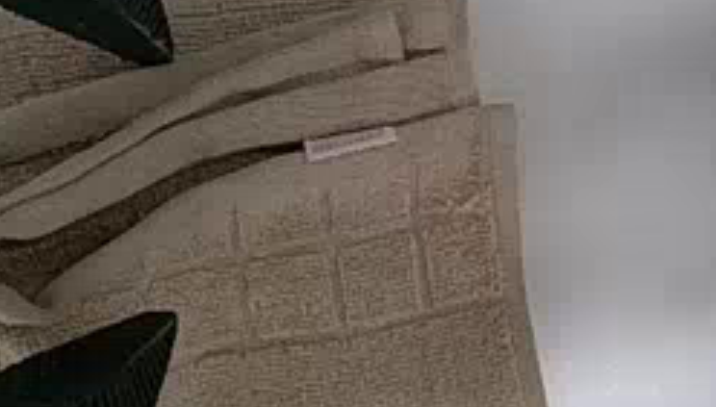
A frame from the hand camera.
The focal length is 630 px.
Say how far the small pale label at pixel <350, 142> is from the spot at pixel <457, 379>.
roughly 3.6 inches
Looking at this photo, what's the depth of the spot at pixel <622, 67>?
roughly 9.6 inches
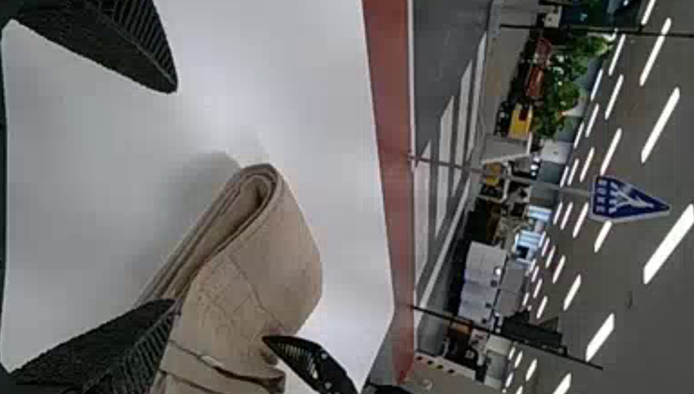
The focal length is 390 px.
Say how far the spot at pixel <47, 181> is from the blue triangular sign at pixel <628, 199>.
roughly 134.2 inches
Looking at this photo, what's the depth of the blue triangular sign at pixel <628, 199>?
roughly 111.6 inches
